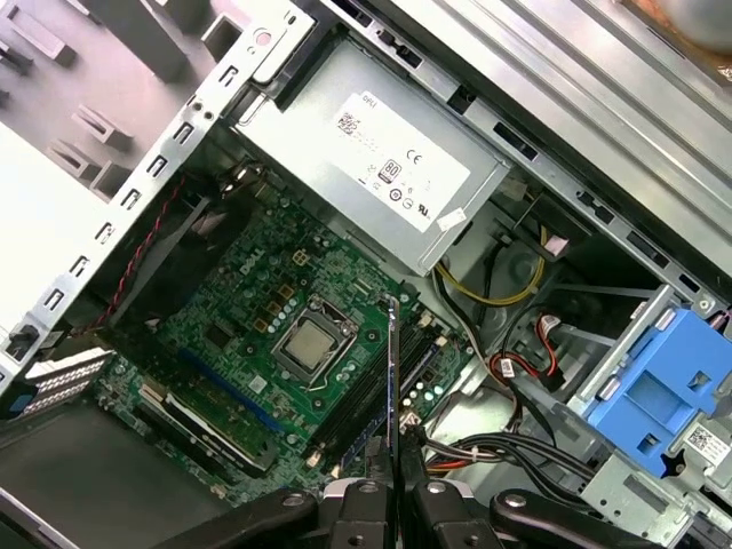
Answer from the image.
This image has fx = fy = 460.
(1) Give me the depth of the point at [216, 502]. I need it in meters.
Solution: 0.389 m
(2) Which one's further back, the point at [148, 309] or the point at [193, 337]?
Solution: the point at [193, 337]
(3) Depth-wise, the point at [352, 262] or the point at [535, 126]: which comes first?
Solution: the point at [535, 126]
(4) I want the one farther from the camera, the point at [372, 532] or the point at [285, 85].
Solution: the point at [285, 85]
